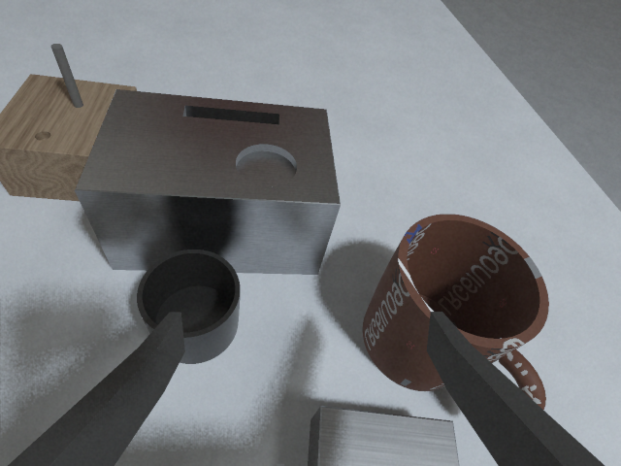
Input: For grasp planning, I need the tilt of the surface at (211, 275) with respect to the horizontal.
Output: 89°.
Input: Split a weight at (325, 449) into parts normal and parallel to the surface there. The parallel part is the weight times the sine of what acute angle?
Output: 1°.
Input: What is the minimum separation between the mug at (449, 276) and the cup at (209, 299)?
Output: 7 centimetres.
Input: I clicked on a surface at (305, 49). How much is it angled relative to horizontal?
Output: 0°.
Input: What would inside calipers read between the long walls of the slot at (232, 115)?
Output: 1 centimetre.
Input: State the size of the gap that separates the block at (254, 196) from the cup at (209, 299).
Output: 1 centimetre.
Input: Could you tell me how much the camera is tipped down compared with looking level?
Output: 52°.
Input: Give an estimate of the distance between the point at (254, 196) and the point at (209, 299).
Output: 8 centimetres.
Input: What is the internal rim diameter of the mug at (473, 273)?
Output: 7 centimetres.
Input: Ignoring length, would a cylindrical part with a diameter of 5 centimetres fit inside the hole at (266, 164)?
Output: No.
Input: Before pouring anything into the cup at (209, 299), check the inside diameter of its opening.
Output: 5 centimetres.
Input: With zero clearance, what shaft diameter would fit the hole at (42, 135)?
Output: 1 centimetre.
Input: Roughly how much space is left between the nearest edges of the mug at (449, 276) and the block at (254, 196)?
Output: 4 centimetres.
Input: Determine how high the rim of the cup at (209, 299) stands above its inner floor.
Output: 4 centimetres.
